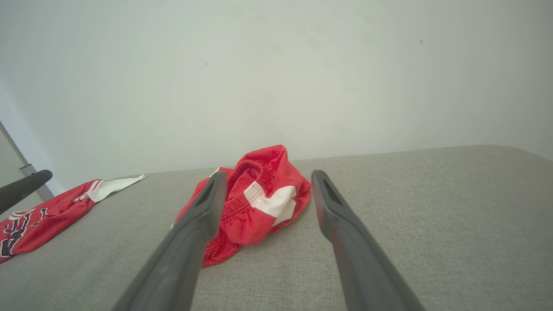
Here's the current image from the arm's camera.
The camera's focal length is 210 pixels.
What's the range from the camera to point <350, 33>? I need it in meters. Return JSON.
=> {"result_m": 0.509}
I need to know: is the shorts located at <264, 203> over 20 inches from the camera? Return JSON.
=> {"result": false}
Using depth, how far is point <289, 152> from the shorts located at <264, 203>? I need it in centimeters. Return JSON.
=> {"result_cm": 44.5}
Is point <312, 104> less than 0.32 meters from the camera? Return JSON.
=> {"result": false}
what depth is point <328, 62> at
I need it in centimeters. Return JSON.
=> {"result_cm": 54.6}
